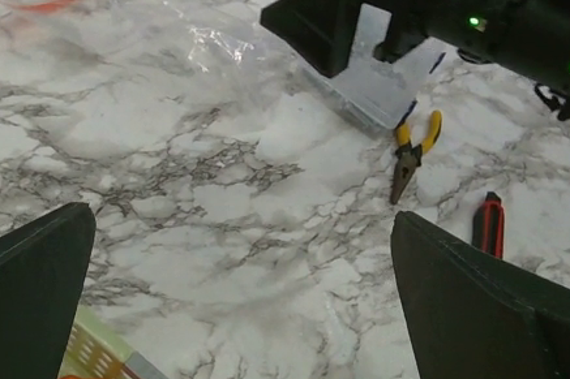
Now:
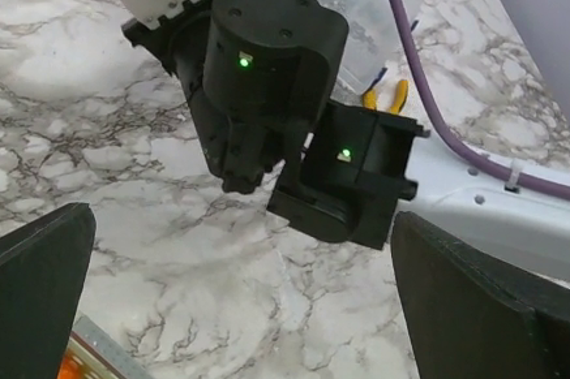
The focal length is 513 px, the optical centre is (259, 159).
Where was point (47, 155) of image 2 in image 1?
[99, 208]
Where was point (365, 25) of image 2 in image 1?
[393, 62]
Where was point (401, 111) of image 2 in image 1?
[436, 141]
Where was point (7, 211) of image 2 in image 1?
hidden
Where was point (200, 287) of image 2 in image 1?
[247, 325]
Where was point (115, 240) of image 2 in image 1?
[164, 283]
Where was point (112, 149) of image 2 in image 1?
[158, 198]
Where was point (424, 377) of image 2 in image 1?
on the gripper
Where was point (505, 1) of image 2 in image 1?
hidden
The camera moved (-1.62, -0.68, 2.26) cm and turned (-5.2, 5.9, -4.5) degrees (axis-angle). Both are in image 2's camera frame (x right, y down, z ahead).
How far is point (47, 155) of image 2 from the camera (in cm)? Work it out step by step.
In image 1: (99, 208)
Lens distortion: small
Corrected for the turn = (99, 208) rotated by (5.2, -5.9, 4.5) degrees = (38, 147)
Shift in x = 38 - 47 = -9 px, too small to triangulate
Depth by eye ≈ 41.0 cm
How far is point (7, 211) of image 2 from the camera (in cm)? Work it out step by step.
In image 1: hidden, so can't triangulate
Depth by eye ≈ 37.9 cm
